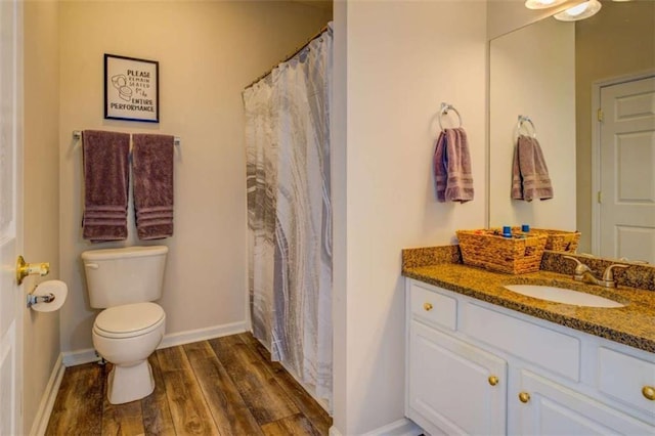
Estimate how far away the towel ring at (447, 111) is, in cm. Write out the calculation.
Opposite edges: (443, 102), (443, 130)
Physical size ≈ 13.4 cm
Size in pixels = 130 − 102 = 28 px
Focal length ≈ 380 px
Depth = focal length × physical size / size in pixels = 380 × 13.4 / 28 = 181.9 cm
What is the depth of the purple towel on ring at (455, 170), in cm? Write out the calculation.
Opposite edges: (447, 128), (456, 202)
Physical size ≈ 34.4 cm
Size in pixels = √((456 − 447)² + (202 − 128)²) = 75 px
Depth = focal length × physical size / size in pixels = 380 × 34.4 / 75 = 174.3 cm
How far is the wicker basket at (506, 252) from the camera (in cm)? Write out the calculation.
Opposite edges: (458, 245), (544, 252)
Physical size ≈ 37.5 cm
Size in pixels = √((544 − 458)² + (252 − 245)²) = 86 px
Depth = focal length × physical size / size in pixels = 380 × 37.5 / 86 = 165.7 cm
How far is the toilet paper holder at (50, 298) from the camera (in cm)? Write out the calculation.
Opposite edges: (27, 296), (67, 296)
Physical size ≈ 11.7 cm
Size in pixels = 67 − 27 = 40 px
Depth = focal length × physical size / size in pixels = 380 × 11.7 / 40 = 111.2 cm
